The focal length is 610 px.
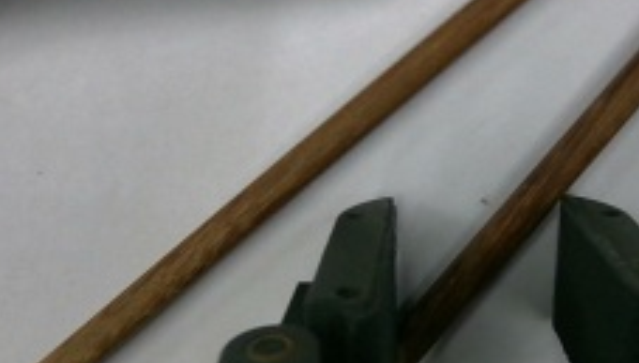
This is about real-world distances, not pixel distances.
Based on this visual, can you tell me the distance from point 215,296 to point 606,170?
74mm

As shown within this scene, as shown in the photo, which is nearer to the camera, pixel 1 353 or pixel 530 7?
pixel 530 7

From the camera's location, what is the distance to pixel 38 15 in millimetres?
115

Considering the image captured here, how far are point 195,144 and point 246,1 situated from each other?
2.6 centimetres

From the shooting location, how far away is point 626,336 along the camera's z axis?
0.07m

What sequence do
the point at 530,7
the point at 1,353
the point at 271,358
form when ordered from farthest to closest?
the point at 1,353 → the point at 530,7 → the point at 271,358

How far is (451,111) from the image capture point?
0.10 metres

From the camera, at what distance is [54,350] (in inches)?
4.77

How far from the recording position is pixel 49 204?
0.388ft

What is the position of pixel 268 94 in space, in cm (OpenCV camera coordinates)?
(-0.8, -1.5, 10.9)

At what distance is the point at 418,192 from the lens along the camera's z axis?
107 mm

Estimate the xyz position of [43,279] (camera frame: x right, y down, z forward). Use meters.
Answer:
(-0.049, 0.018, 0.120)

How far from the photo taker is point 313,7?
0.11 metres

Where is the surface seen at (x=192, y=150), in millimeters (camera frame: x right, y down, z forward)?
(-21, -5, 113)

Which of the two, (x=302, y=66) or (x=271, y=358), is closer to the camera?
(x=271, y=358)

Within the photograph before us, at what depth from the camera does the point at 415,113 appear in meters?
0.10

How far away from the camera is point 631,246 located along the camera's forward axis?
74 millimetres

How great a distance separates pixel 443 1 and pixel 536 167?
0.107 feet

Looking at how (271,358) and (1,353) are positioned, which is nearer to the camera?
(271,358)

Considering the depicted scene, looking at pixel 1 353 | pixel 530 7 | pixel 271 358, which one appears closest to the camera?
pixel 271 358

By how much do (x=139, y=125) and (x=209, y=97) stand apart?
1.3cm

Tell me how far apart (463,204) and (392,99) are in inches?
0.86
